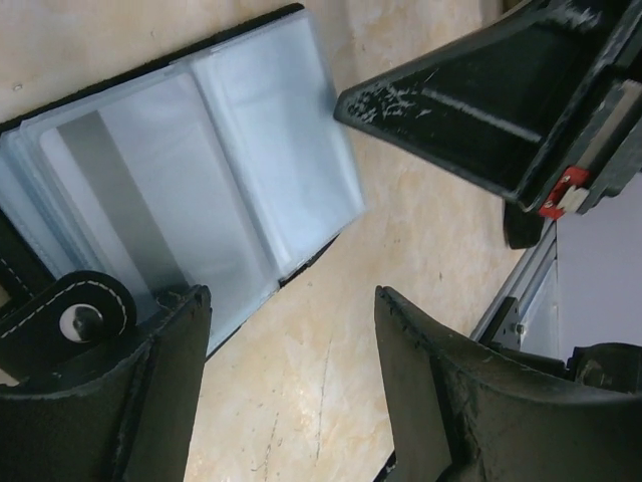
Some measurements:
[request] Please tell me the depth of the spot at pixel 602,363 as seen from the camera. (in centimetres) Format: JSON
[reply] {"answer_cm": 34.9}
[request] Find the distance between the spot at pixel 349,404 and the camera. (in centimetres) Format: JSON
[reply] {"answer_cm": 25.6}
[request] Along the viewing direction, how far away is the spot at pixel 236,219 in centimetres? Format: JSON
[reply] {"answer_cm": 16.3}
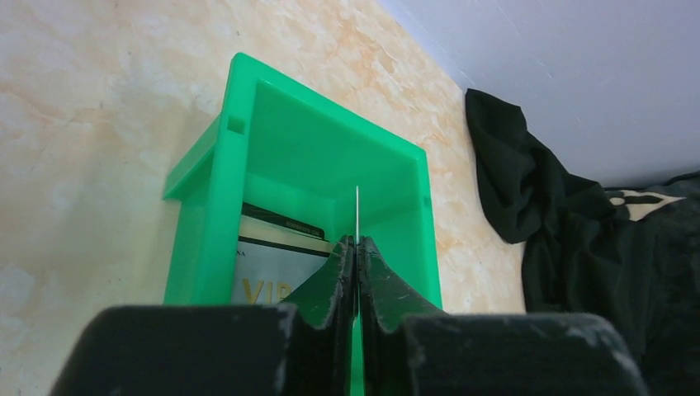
[request] Please tell me the depth of the spot at pixel 672,172 as seen from the camera. (in centimetres) Format: JSON
[reply] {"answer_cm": 59.6}
[request] Find the distance between the spot at pixel 462,182 and the camera. (in centimetres) Format: JSON
[reply] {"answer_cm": 40.3}
[request] Along the viewing direction, how far away is the spot at pixel 332,92 in centimetres? Format: JSON
[reply] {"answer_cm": 29.8}
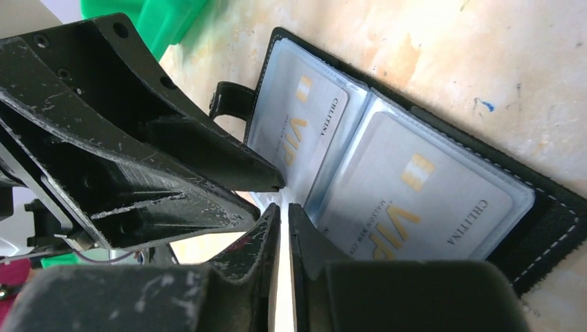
[request] Please tell me the depth of the spot at pixel 511,90 as seen from the camera. (in centimetres) Format: JSON
[reply] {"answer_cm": 8.5}
[request] Find the distance between the spot at pixel 190,69 and the camera. (in centimetres) Format: JSON
[reply] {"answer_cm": 28.2}
[request] Along the viewing direction, how far away is the spot at pixel 139,30 in centimetres? Format: JSON
[reply] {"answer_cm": 24.6}
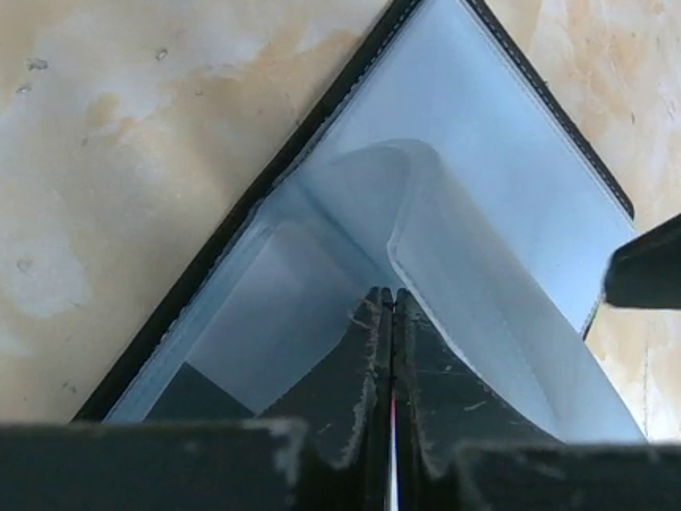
[request] Please tell me the depth of the spot at pixel 433,10 as seen from the camera. (in centimetres) Format: JSON
[reply] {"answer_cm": 16.6}
[request] Find the distance between the spot at pixel 421,283 and the camera. (in centimetres) Format: JSON
[reply] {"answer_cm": 16.1}
[request] Along the viewing direction, how far away is the spot at pixel 195,231 in centimetres? Format: JSON
[reply] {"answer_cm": 13.7}
